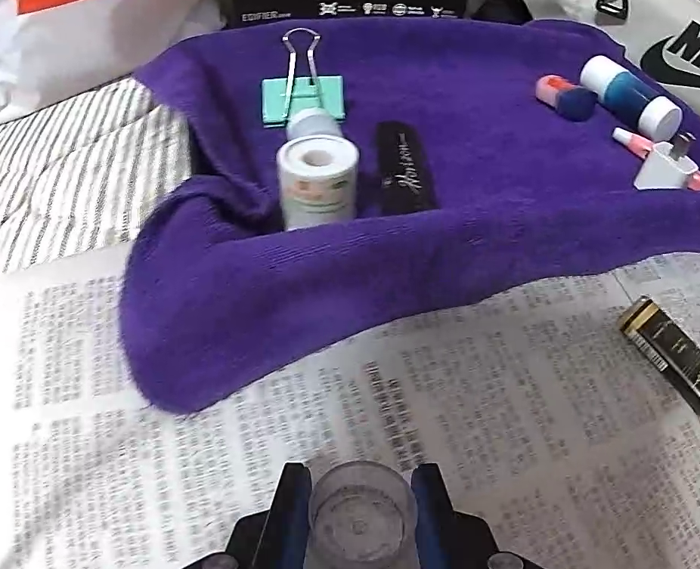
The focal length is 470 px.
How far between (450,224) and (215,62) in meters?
0.193

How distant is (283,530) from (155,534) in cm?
5.2

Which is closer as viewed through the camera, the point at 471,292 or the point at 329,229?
the point at 329,229

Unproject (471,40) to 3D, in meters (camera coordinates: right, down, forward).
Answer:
(0.085, -0.180, 0.296)

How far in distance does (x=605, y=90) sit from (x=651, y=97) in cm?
3.6

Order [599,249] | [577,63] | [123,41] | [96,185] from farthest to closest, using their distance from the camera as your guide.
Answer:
[577,63], [123,41], [96,185], [599,249]

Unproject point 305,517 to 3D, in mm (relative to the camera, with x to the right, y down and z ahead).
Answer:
(-11, 53, 97)

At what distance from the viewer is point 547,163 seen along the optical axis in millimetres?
229

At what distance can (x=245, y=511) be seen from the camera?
0.377 ft

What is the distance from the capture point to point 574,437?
0.134 meters

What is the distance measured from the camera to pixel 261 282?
12.9 cm

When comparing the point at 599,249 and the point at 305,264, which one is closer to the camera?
the point at 305,264

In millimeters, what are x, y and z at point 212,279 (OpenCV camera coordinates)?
(-38, -2, 125)

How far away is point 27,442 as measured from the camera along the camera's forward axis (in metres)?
0.120

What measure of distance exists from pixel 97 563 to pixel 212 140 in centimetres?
15.8

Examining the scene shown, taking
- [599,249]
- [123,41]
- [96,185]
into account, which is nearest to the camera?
[599,249]

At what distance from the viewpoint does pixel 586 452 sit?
130 millimetres

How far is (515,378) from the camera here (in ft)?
0.485

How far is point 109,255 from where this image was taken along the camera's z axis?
174 millimetres

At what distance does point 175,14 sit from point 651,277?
34.8 centimetres

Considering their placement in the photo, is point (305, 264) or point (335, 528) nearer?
point (335, 528)

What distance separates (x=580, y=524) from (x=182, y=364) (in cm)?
13.0

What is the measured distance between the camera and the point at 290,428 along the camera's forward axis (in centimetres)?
13.3
